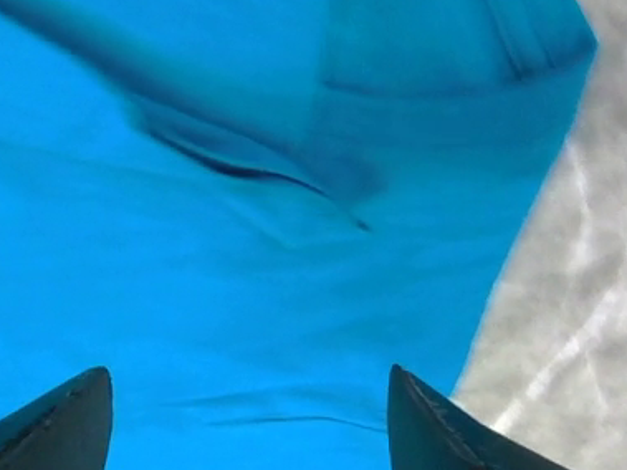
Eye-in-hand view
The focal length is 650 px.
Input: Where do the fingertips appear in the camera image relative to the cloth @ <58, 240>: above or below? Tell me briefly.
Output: In the camera image, the fingertips are below the cloth @ <58, 240>.
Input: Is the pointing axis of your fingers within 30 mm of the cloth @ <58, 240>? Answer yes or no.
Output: no
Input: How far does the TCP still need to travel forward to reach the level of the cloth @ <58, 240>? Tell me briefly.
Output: The cloth @ <58, 240>: 70 mm.
